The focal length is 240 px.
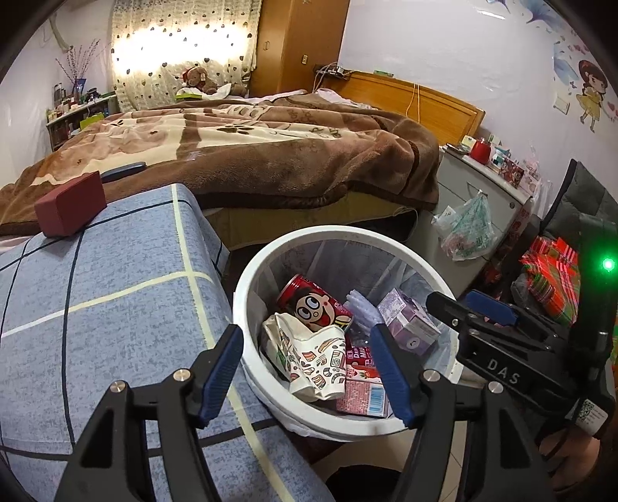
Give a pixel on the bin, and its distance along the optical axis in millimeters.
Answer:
(247, 282), 216 millimeters

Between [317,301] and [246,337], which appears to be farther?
[317,301]

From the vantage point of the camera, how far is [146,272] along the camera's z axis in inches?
8.08

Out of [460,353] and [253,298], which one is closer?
[460,353]

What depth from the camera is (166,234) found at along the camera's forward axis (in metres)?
0.247

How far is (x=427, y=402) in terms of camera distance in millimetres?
60

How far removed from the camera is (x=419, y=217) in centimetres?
94.1

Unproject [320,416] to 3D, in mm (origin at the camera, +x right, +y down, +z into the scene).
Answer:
(10, 103, 141)

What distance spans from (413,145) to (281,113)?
583mm

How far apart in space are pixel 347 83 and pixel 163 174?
1.666 m

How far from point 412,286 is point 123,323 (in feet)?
1.074

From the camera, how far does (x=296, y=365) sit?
18.3 cm

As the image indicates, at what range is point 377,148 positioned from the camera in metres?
0.681

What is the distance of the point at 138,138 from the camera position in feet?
2.034

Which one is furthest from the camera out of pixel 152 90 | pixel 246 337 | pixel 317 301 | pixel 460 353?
pixel 152 90

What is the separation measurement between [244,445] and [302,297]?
166 mm

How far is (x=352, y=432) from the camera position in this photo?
0.133 m

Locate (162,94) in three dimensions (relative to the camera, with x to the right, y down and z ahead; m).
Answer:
(-1.413, -1.706, 1.550)
